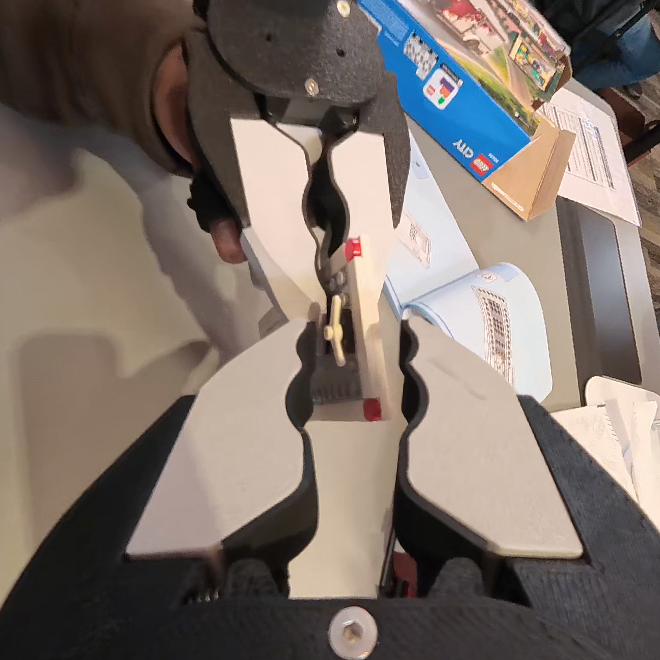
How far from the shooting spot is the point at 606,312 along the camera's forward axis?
511 mm

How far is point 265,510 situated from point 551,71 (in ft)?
1.92

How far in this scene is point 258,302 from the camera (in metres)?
0.32

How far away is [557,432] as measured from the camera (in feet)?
0.26

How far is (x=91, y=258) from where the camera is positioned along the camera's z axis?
285mm

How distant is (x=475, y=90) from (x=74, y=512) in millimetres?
473

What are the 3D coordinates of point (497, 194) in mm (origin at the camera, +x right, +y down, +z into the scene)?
(203, -159, 485)

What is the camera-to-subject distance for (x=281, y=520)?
68 mm

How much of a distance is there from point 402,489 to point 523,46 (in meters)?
0.56

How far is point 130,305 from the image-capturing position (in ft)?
0.93

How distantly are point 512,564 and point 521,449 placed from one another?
24mm

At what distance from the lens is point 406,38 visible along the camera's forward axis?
16.18 inches

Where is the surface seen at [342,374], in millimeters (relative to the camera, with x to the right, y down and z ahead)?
(5, 17, 150)

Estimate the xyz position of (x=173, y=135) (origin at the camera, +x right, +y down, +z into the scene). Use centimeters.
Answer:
(-7.6, -9.5, 21.7)

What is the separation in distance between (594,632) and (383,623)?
1.09 inches

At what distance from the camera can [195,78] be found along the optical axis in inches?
6.15

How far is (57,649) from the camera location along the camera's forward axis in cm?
5.3
